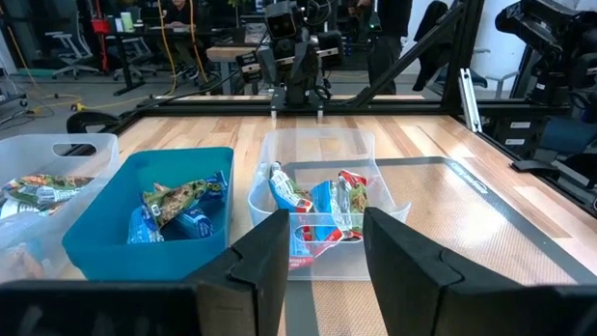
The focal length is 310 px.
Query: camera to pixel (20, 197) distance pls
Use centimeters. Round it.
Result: Approximately 32 cm
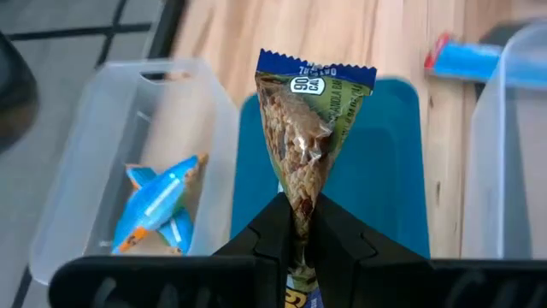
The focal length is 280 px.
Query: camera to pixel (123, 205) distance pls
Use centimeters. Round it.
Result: Approximately 28 cm
